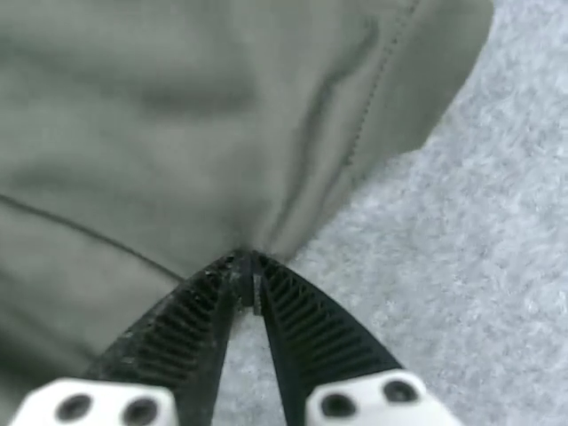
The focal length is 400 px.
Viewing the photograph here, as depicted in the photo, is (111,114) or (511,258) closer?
(111,114)

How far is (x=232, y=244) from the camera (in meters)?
0.131

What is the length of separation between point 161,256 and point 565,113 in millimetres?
165

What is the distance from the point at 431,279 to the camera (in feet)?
0.533

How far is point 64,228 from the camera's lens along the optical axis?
118 mm

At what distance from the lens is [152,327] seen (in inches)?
3.75

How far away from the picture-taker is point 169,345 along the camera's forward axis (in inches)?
3.59

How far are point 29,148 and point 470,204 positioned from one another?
0.152 metres

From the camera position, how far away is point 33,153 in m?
0.110

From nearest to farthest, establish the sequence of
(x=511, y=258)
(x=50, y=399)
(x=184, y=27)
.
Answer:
(x=50, y=399)
(x=184, y=27)
(x=511, y=258)

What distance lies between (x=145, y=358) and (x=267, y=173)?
0.207 ft

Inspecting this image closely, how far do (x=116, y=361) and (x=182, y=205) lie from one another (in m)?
0.050

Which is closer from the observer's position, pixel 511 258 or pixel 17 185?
pixel 17 185

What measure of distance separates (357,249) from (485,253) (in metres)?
0.058

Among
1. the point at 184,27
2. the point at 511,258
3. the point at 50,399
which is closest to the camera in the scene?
the point at 50,399

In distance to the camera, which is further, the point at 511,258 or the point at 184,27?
the point at 511,258

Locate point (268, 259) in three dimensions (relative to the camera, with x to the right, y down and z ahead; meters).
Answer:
(-0.003, 0.016, 0.126)

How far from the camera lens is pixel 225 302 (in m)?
0.111

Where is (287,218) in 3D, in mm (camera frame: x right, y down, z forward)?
(3, 4, 130)

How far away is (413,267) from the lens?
15.9cm

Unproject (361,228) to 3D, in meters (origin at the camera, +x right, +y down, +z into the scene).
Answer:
(0.031, 0.008, 0.149)

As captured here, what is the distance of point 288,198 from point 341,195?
0.022 meters

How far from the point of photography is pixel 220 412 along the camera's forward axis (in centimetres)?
15.0
